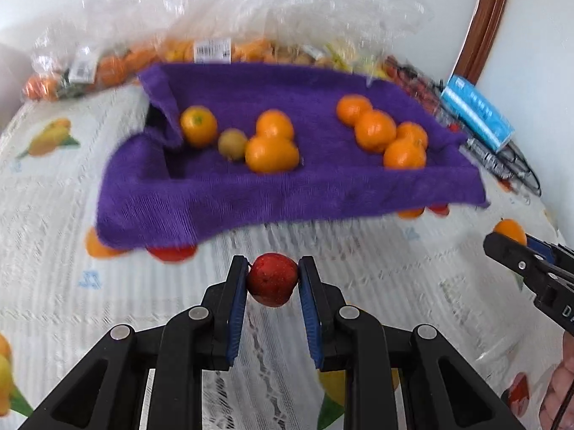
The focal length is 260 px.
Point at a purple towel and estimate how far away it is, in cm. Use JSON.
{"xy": [165, 193], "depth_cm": 13.8}
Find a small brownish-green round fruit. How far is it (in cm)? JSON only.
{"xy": [233, 141], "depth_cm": 19.8}
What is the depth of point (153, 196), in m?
0.137
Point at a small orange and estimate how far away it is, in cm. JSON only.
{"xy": [197, 122], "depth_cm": 19.3}
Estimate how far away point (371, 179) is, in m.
0.179
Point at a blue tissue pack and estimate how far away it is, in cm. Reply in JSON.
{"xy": [461, 98], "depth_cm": 36.3}
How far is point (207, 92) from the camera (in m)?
0.278
